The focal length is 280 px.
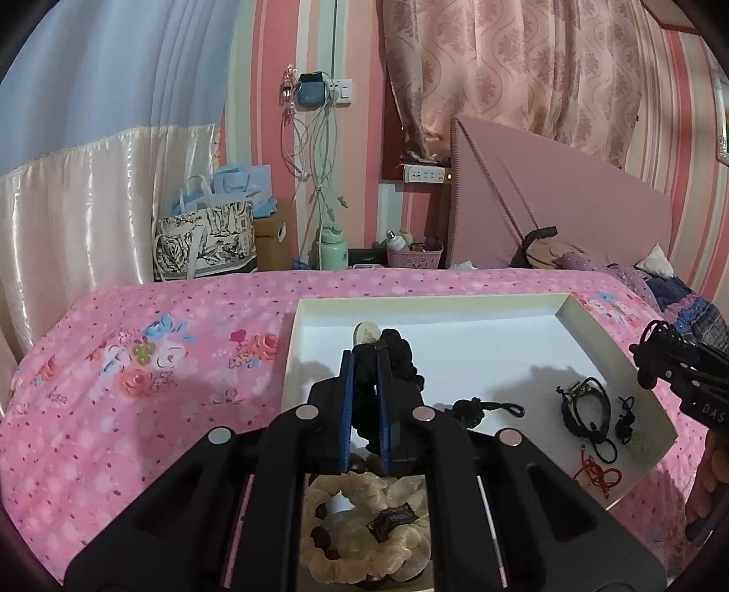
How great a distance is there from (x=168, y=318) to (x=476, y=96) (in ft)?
3.529

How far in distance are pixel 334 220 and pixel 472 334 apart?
2.574 ft

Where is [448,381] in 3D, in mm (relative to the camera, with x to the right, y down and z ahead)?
(72, 78, 224)

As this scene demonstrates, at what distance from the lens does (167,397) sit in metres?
0.181

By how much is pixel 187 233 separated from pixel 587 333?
707mm

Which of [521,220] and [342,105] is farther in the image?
[521,220]

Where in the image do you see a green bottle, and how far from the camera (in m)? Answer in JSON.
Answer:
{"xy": [333, 251], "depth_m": 0.947}

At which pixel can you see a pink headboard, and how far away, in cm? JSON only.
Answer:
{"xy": [547, 205], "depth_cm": 89.8}

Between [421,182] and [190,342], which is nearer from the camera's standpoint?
[190,342]

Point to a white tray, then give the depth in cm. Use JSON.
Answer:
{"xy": [456, 304], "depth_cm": 27.9}

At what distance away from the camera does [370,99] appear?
2.508 feet

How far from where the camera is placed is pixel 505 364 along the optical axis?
23.9cm

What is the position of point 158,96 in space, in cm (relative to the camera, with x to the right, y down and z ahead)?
(-37.9, -35.9, 31.9)

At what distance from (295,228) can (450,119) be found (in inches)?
26.90

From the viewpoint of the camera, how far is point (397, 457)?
6.0cm

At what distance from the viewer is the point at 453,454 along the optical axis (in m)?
0.056

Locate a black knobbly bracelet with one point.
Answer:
[401,351]

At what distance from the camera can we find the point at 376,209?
97.8 centimetres

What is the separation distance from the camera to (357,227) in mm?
1003

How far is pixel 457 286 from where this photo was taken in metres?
0.338

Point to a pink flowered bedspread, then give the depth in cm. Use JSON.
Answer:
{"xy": [137, 387], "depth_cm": 18.0}

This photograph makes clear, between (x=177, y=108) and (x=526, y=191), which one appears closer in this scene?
(x=177, y=108)
